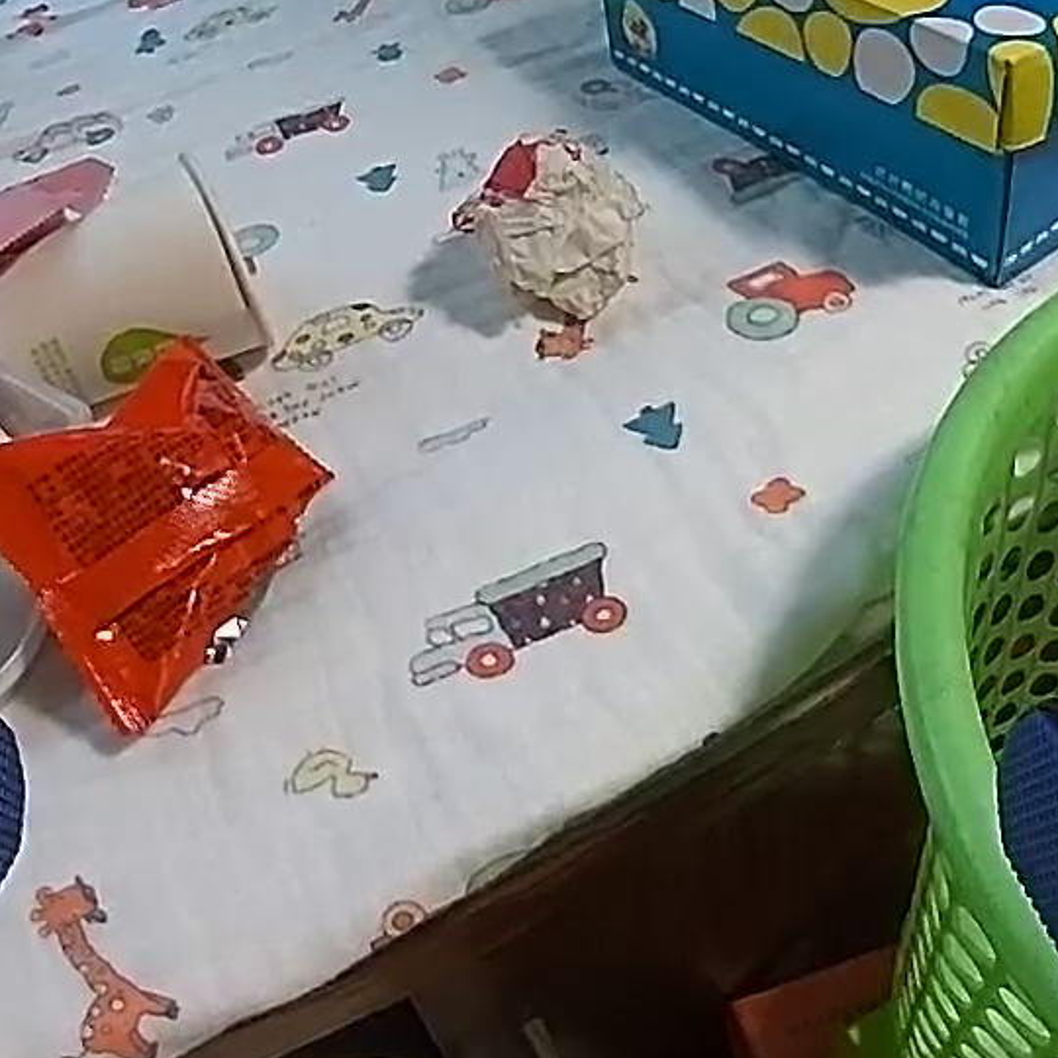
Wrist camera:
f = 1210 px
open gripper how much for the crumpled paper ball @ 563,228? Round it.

About 6 cm.

